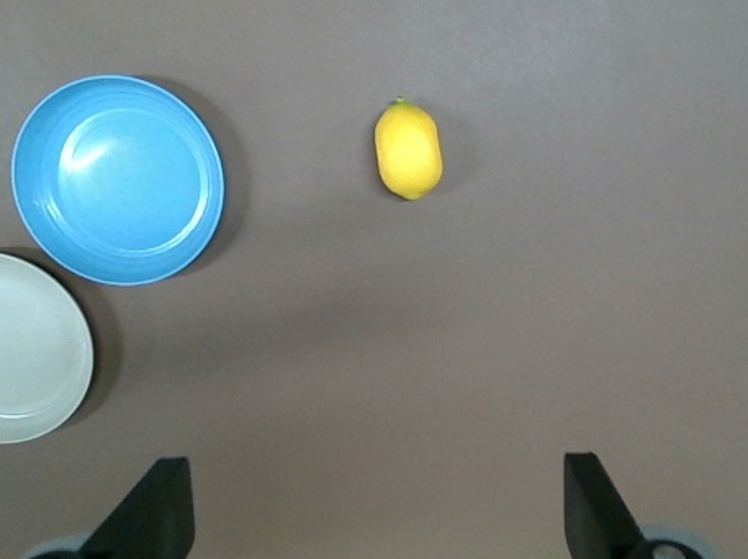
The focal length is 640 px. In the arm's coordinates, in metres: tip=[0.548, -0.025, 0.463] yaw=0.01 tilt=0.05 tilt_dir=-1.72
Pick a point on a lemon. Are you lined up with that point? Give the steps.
Lemon: pixel (405, 131)
Where the gripper would land: (409, 213)
Offset right in the image ≈ -0.002 m
Offset up in the image ≈ 0.080 m
Image right, in the arm's axes = (cos(yaw), sin(yaw)) = (cos(0.01), sin(0.01)) = (1.000, 0.010)
Image up, in the arm's axes = (-sin(yaw), cos(yaw)) = (-0.010, 1.000)
Move = offset right × image right + offset up × image up = -0.002 × (1.000, 0.010) + 0.080 × (-0.010, 1.000) = (-0.003, 0.080) m
New position = tip + move = (0.548, -0.025) + (-0.003, 0.080) = (0.545, 0.055) m
Length of the move = √((-0.003)² + 0.080²) = 0.080 m
Lined up (within 0.02 m)? 0.080 ≥ 0.02, so no
